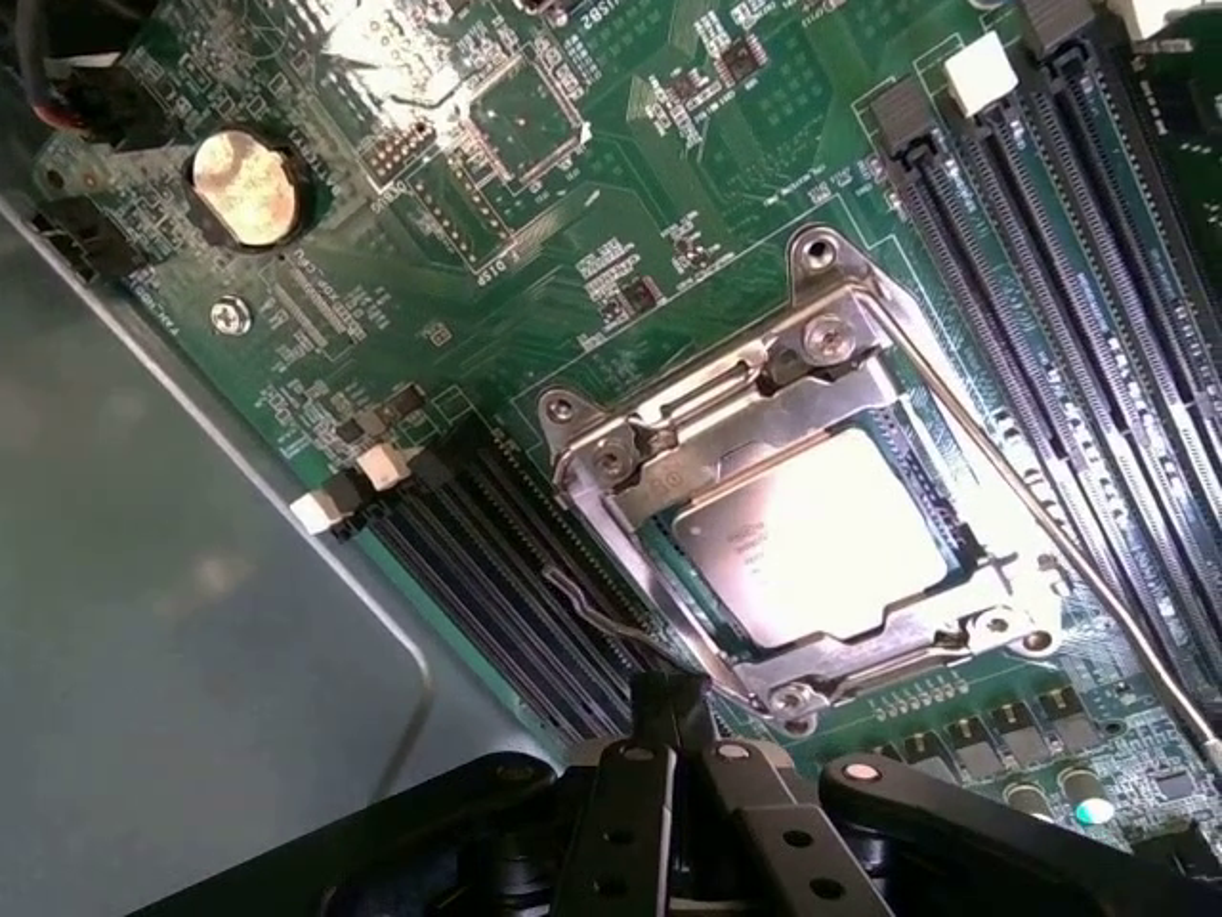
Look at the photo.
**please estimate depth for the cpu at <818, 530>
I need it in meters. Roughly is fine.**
about 0.14m

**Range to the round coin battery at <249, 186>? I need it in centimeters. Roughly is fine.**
about 13cm

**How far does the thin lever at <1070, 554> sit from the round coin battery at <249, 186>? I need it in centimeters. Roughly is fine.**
about 17cm

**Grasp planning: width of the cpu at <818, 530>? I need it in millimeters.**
about 43mm

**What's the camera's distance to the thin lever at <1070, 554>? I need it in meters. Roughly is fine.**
about 0.14m

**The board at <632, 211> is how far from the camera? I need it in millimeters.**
about 130mm

